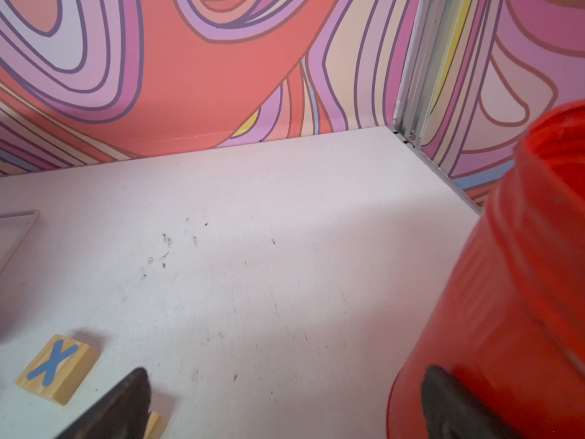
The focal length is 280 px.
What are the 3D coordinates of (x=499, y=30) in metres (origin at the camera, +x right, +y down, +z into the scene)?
(0.215, -0.182, 0.292)

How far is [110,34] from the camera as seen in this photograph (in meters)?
0.322

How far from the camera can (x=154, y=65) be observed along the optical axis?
0.347 m

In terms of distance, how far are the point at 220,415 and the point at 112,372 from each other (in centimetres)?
7.8

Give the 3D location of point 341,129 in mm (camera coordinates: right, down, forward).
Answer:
(79, -136, 459)

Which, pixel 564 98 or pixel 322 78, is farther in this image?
pixel 322 78

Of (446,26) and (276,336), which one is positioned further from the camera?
(446,26)

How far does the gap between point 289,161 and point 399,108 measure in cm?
20.3

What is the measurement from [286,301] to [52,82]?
36.8 cm

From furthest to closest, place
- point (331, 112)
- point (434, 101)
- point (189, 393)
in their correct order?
1. point (331, 112)
2. point (434, 101)
3. point (189, 393)

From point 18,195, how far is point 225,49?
29.2cm

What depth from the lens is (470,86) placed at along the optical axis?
32.6 cm

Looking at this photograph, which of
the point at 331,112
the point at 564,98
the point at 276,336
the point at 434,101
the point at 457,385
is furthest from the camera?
the point at 331,112

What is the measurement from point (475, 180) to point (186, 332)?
0.344m

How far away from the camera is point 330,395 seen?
17.3 centimetres

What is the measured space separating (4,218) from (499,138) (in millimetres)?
529

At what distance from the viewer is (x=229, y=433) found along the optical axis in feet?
0.521

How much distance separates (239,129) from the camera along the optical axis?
0.420 meters

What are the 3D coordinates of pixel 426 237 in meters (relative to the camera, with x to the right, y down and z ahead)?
(0.129, 0.016, 0.272)

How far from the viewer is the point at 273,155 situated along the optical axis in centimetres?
38.5

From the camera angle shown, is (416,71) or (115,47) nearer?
(115,47)

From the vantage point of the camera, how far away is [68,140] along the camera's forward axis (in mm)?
373

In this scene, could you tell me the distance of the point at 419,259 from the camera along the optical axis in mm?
251
